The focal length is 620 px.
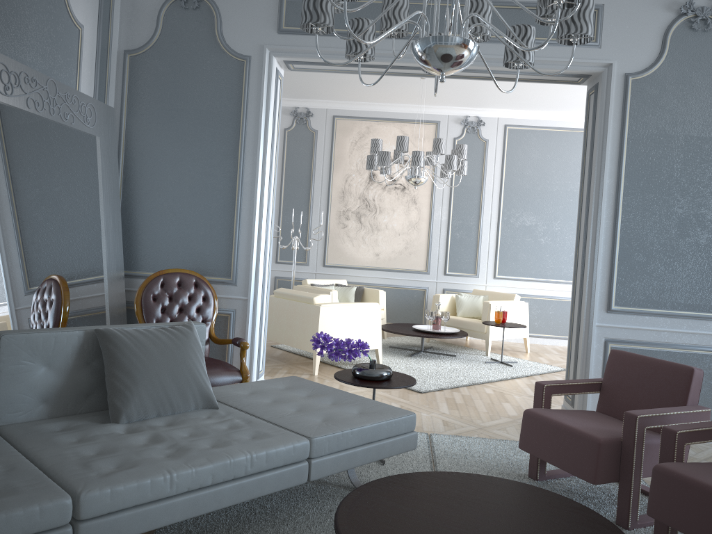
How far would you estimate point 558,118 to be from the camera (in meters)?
7.28

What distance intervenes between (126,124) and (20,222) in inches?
50.5

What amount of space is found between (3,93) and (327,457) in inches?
83.9

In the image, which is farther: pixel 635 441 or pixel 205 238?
pixel 205 238

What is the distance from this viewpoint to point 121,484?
166 cm

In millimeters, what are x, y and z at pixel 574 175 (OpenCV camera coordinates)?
(2584, -953, 7286)

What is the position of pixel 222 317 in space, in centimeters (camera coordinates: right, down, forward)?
(-85, 39, 391)

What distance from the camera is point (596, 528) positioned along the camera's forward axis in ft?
6.16

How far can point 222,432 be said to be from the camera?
214 centimetres

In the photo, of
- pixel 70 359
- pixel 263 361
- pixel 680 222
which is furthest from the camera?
pixel 263 361

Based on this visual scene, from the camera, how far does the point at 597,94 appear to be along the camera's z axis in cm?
379

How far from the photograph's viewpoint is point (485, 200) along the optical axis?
290 inches

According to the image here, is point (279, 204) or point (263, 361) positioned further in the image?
point (279, 204)

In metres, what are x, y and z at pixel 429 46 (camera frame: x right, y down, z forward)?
(0.24, -0.69, 2.02)

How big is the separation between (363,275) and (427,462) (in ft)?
14.9

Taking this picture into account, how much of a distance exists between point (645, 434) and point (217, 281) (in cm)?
253

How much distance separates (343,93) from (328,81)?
19.5 inches

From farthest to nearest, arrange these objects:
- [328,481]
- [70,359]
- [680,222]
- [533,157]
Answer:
[533,157] > [680,222] > [328,481] > [70,359]

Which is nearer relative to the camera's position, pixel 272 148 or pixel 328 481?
pixel 328 481

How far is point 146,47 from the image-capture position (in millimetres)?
3906

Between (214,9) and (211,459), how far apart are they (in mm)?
2968

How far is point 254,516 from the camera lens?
2307mm

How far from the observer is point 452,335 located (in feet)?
19.3
